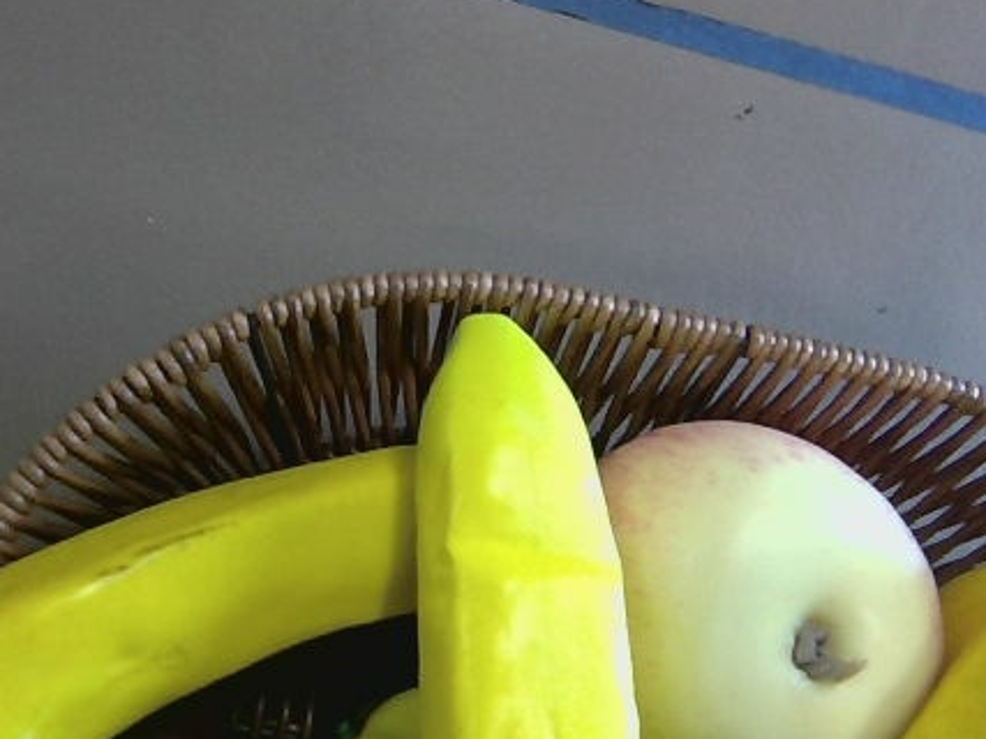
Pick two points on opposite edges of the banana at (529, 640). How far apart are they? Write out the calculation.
True size ≈ 3.4 cm
Edge pixels: (419, 641), (627, 640)
Size in the image = √((627 − 419)² + (641 − 640)²) = 208 px
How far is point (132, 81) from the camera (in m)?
0.26
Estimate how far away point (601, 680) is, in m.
0.17
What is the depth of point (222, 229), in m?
0.27
